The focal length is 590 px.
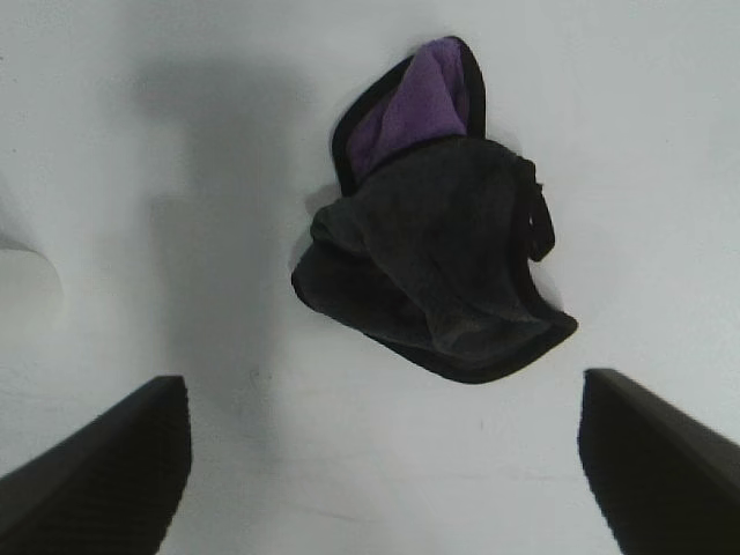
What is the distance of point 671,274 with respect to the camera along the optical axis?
25.3cm

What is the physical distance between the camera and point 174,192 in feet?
1.023

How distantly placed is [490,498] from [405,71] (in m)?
0.201

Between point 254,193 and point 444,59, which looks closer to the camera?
point 444,59

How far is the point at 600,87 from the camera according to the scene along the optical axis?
259 mm

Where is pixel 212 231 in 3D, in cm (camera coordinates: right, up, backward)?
(-8.3, 1.7, -30.7)

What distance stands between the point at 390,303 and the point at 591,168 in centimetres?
10.6

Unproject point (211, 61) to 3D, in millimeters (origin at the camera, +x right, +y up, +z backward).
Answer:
(-83, 104, -306)

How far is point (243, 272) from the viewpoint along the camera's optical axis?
0.303 m

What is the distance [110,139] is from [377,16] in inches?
6.15

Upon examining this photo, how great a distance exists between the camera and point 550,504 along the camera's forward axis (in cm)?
26.6

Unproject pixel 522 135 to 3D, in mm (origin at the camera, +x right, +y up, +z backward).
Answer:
(66, 58, -267)

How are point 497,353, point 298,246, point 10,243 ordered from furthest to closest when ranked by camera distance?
point 10,243
point 298,246
point 497,353

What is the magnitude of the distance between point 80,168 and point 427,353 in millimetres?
214

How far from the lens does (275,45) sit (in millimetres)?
297

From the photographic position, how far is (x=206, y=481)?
308 mm

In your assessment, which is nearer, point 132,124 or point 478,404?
point 478,404

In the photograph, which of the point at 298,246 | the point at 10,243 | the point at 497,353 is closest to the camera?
the point at 497,353

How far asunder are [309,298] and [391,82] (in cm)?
10.8

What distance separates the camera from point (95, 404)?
325 mm

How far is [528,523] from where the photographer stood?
268mm

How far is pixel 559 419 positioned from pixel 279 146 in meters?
0.185
